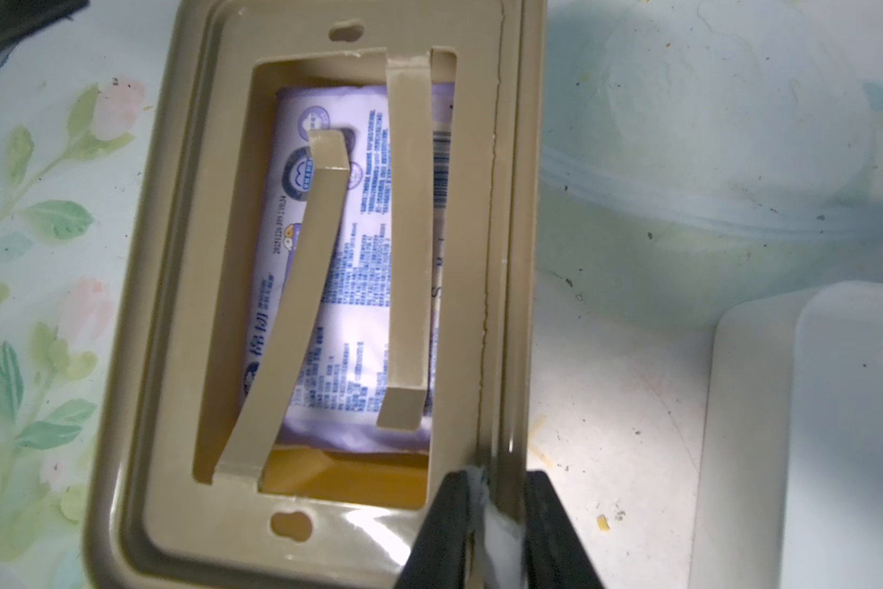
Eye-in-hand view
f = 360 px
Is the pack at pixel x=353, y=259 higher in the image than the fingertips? yes
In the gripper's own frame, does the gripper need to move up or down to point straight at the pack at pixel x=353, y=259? up
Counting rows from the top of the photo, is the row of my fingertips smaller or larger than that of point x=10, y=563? smaller
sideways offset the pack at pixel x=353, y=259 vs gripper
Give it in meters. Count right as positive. -0.047
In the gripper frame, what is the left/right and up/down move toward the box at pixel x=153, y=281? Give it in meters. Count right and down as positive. (-0.111, -0.035)
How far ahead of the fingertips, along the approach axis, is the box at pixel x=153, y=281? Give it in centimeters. 4.2
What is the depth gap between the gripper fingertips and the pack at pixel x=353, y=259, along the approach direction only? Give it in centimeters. 5.2
